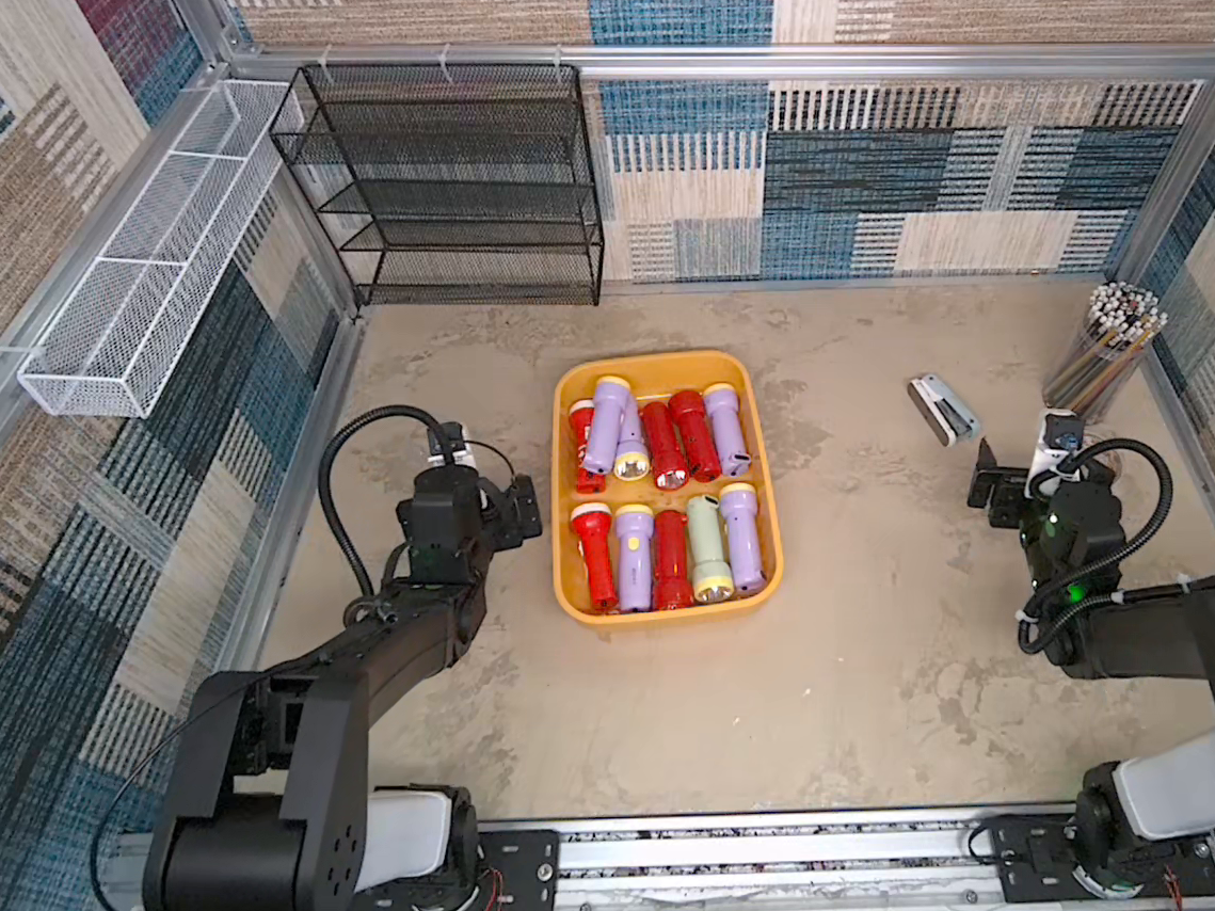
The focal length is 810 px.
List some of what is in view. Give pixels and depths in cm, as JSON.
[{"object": "black mesh shelf rack", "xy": [442, 185], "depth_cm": 111.3}, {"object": "clear cup of pencils", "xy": [1123, 319], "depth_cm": 92.8}]
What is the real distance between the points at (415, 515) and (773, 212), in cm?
68.6
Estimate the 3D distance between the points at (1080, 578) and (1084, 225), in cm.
66.5
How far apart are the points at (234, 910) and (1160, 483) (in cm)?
70.9
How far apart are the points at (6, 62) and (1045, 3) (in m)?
1.012
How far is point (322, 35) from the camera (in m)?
0.940
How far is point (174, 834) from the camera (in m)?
0.426
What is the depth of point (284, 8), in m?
0.912
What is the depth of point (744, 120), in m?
1.053
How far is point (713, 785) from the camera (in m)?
0.799
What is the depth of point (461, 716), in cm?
84.3
